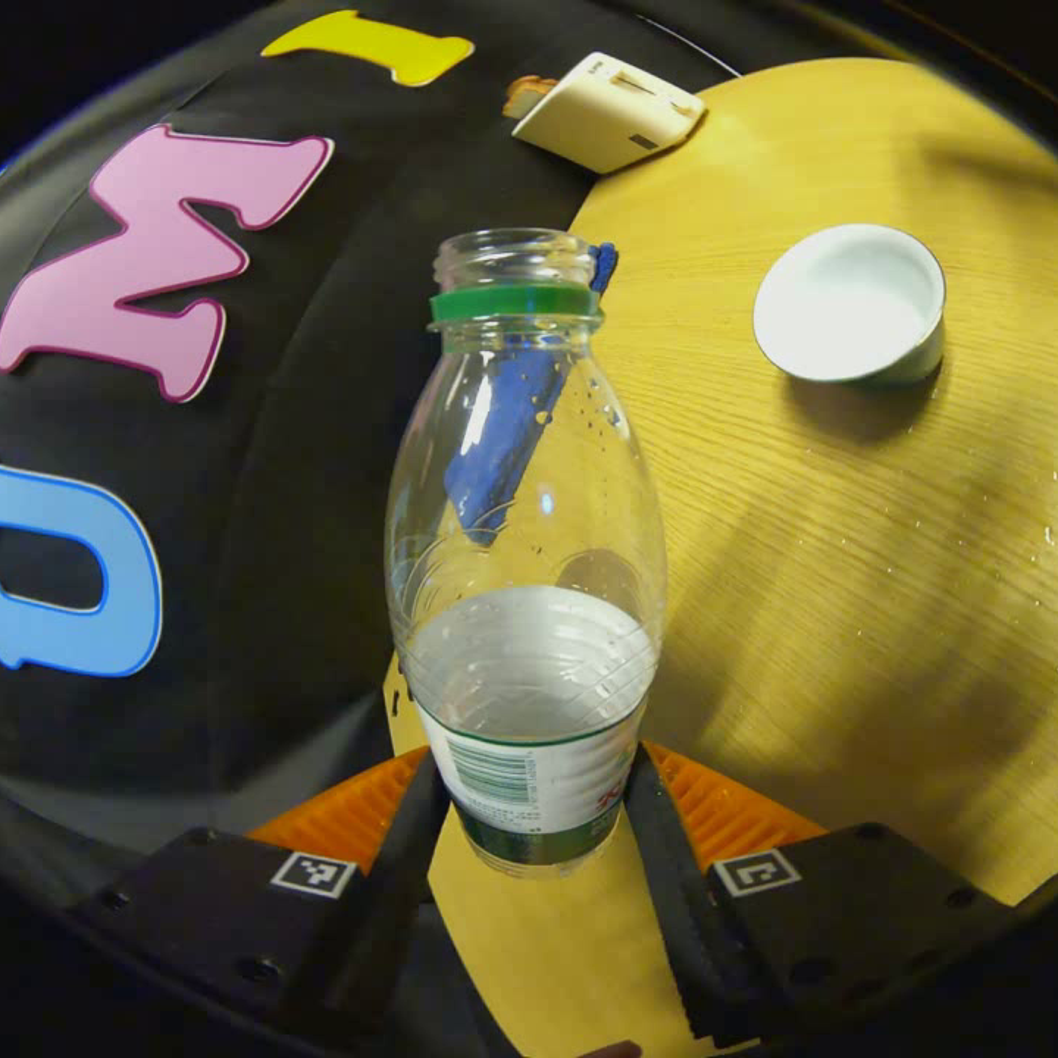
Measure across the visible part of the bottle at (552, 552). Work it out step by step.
Real size ≈ 5.1 cm
Endpoints: (387, 552), (664, 552)
Size in the image = 664 - 387 = 277 px
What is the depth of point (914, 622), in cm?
11.6
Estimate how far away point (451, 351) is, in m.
0.079
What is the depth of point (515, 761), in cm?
8.8
